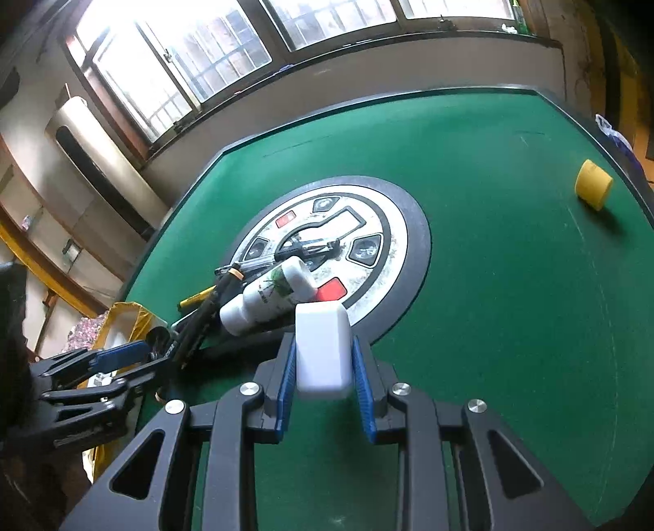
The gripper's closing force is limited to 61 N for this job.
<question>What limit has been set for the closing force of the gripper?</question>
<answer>61 N</answer>
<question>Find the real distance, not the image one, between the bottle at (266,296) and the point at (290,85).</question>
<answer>About 117.9 centimetres</answer>
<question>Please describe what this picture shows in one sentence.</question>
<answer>A gripper with blue-lined jaws is positioned at a white block on a green table, near a white bottle and a round centre panel, with windows in the background.</answer>
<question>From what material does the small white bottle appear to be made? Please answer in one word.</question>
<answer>Plastic</answer>
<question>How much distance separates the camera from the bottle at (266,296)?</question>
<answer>About 17.4 centimetres</answer>
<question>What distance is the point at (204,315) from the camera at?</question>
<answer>About 19.7 centimetres</answer>
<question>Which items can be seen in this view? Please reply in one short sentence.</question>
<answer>A white bottle, a white block, a yellow cylindrical object, some dark tools and a gripper are visible on or above a green table.</answer>
